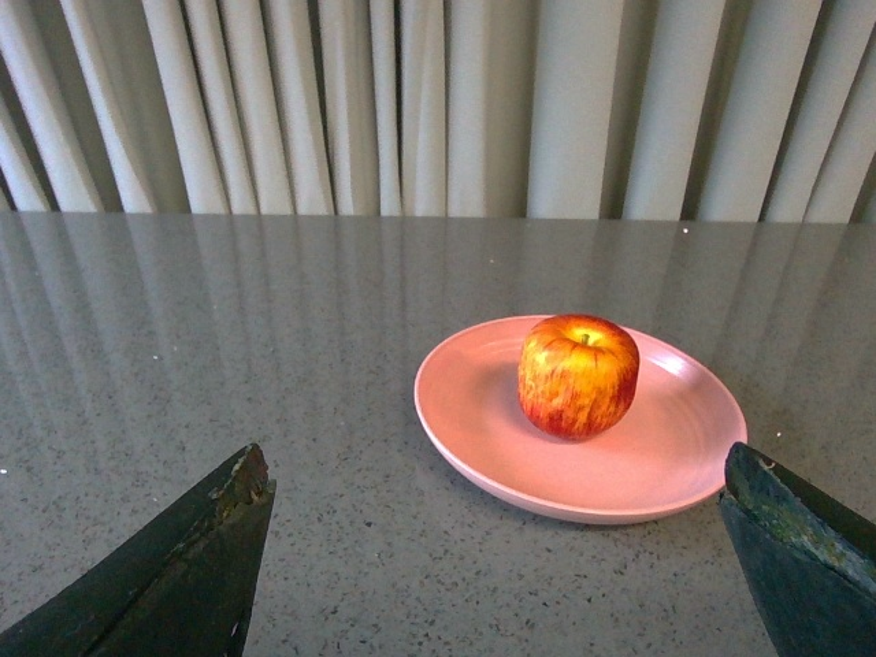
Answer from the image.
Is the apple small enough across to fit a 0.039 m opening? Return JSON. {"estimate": false}
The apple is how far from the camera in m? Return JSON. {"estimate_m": 0.291}
